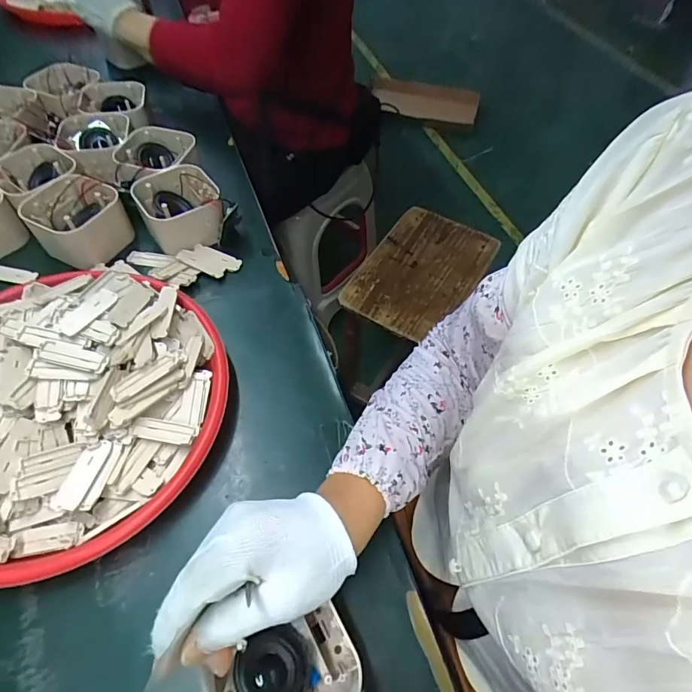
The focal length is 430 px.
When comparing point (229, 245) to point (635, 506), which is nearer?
point (635, 506)

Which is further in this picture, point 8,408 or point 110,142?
point 110,142

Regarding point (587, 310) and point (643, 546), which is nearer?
point (643, 546)

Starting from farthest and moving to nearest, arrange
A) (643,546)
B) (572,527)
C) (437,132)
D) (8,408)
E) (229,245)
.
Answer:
1. (437,132)
2. (229,245)
3. (8,408)
4. (572,527)
5. (643,546)

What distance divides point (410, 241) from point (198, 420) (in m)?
0.631

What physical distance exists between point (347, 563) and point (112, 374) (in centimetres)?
26.4

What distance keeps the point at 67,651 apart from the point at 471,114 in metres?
2.314

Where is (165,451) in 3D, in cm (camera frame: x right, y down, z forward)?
(-15.8, 9.3, 37.5)

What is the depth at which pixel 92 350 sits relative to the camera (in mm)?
386

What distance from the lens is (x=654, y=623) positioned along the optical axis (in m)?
0.192

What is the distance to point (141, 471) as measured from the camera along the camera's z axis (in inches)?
14.38

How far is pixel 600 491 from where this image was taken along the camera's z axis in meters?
0.213

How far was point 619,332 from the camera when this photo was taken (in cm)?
22.4

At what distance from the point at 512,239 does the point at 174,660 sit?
5.427 ft

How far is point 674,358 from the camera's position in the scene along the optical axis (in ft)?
0.660

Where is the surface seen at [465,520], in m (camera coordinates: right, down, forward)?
(0.084, 0.123, 0.299)

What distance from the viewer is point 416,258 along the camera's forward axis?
854 mm

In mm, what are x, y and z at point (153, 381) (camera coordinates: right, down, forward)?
(-172, 32, 381)

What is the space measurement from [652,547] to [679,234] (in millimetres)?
150

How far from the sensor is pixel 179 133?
0.562 m

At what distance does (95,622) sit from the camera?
12.47 inches

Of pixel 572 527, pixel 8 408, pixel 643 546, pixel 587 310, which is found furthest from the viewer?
pixel 8 408

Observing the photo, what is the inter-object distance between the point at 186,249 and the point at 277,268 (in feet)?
0.364
